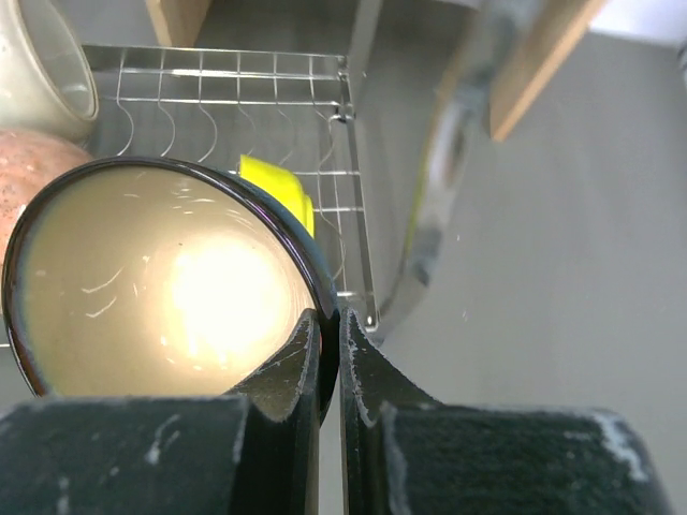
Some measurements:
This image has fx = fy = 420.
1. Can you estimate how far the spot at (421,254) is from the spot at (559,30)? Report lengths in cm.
roughly 28.3 centimeters
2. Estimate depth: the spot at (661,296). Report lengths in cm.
roughly 44.8 centimeters
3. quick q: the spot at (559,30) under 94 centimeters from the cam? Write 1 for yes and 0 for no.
1
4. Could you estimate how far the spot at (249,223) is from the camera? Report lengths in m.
roughly 0.159 meters
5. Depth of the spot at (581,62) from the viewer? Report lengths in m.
roughly 0.579 meters
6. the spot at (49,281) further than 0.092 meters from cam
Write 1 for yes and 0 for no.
1
